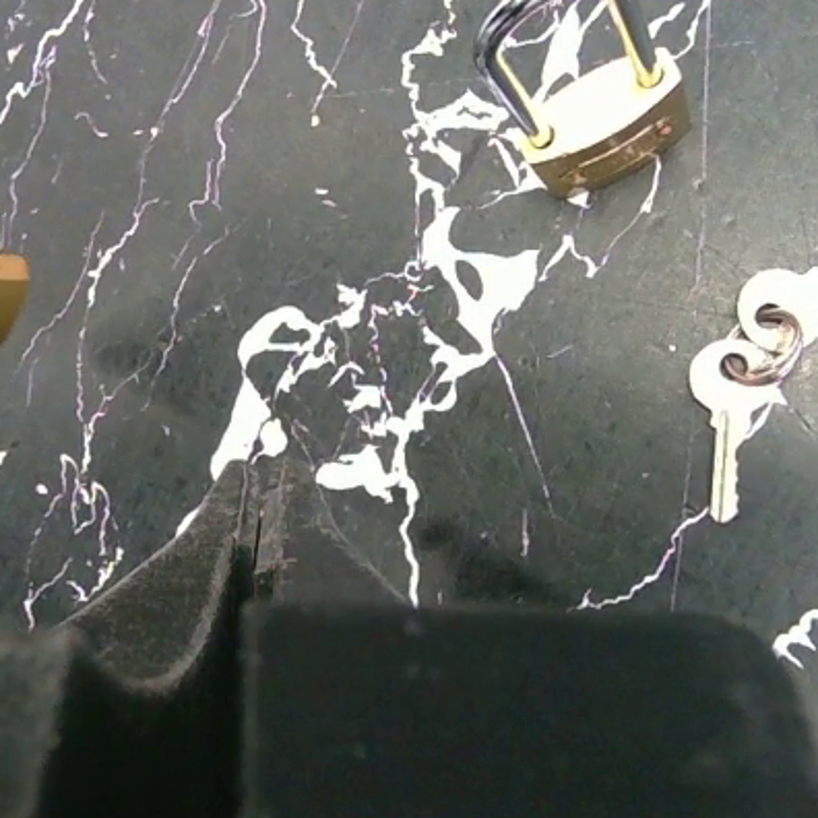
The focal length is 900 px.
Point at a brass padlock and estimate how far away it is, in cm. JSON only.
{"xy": [612, 118], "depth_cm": 15.8}
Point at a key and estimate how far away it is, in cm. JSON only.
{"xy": [728, 397], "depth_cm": 16.8}
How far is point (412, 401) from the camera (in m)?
0.199
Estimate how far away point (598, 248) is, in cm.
18.3
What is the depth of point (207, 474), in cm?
22.2
